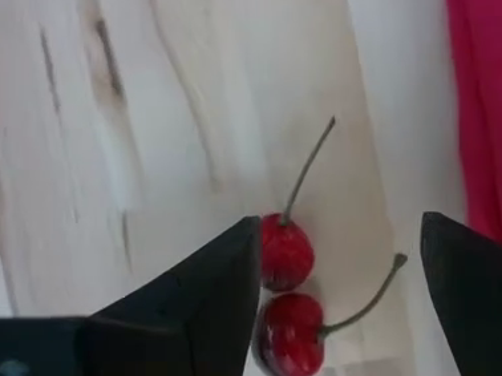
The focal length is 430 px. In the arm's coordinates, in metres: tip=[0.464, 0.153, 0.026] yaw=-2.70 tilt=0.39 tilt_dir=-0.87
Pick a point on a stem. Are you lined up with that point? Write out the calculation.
Stem: at (290, 202)
Where the gripper would land: (340, 221)
Offset right in the picture ≈ -0.015 m
Offset up in the picture ≈ 0.006 m
Picture right, in the arm's axes = (cos(yaw), sin(yaw)) = (cos(-2.70), sin(-2.70)) = (-0.904, -0.427)
Picture up, in the arm's axes = (-sin(yaw), cos(yaw)) = (0.427, -0.904)
Move = offset right · picture right + offset up · picture up = -0.015 · (-0.904, -0.427) + 0.006 · (0.427, -0.904) = (0.016, 0.001) m
Target = tip + move = (0.464, 0.153) + (0.016, 0.001) = (0.480, 0.154) m
Length of the move = √(0.016² + 0.001²) = 0.016 m
Lined up (within 0.02 m)? 0.016 < 0.02, so yes
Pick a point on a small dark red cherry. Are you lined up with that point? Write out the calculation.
Small dark red cherry: at (287, 247)
Where the gripper would land: (340, 221)
Offset right in the picture ≈ -0.015 m
Offset up in the picture ≈ -0.006 m
Picture right, in the arm's axes = (cos(yaw), sin(yaw)) = (cos(-2.70), sin(-2.70)) = (-0.904, -0.427)
Picture up, in the arm's axes = (-sin(yaw), cos(yaw)) = (0.427, -0.904)
Move = offset right · picture right + offset up · picture up = -0.015 · (-0.904, -0.427) + (-0.006) · (0.427, -0.904) = (0.011, 0.012) m
Target = tip + move = (0.464, 0.153) + (0.011, 0.012) = (0.475, 0.165) m
Length of the move = √(0.011² + 0.012²) = 0.016 m
Lined up (within 0.02 m)? 0.016 < 0.02, so yes
